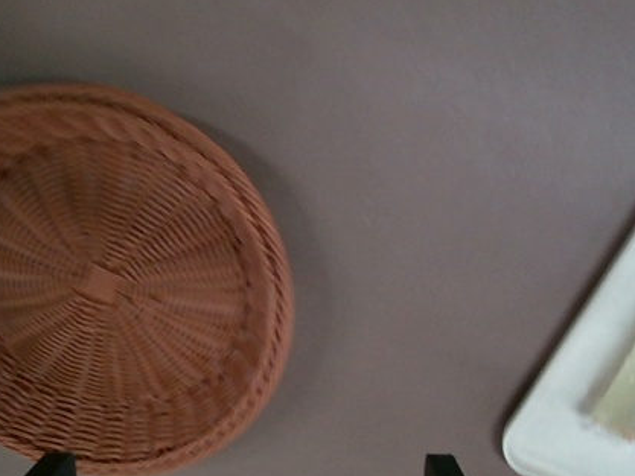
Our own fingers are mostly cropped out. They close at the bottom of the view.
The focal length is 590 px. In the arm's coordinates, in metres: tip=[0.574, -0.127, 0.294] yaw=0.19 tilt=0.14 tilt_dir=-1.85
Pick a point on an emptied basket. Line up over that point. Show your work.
Emptied basket: at (90, 279)
Going straight down, the gripper lands at: (305, 228)
Gap right in the image ~ -0.164 m
Gap up in the image ~ -0.037 m
Image right, in the arm's axes = (cos(yaw), sin(yaw)) = (cos(0.19), sin(0.19)) = (0.982, 0.189)
Image up, in the arm's axes = (-sin(yaw), cos(yaw)) = (-0.189, 0.982)
Move = gap right * image right + gap up * image up = -0.164 * (0.982, 0.189) + (-0.037) * (-0.189, 0.982) = (-0.154, -0.067) m
Goal = tip + move = (0.574, -0.127) + (-0.154, -0.067) = (0.420, -0.194) m
Distance to move = sqrt((-0.154)**2 + (-0.067)**2) = 0.168 m
Lined up before the move (within 0.02 m)? 0.168 >= 0.02, so no
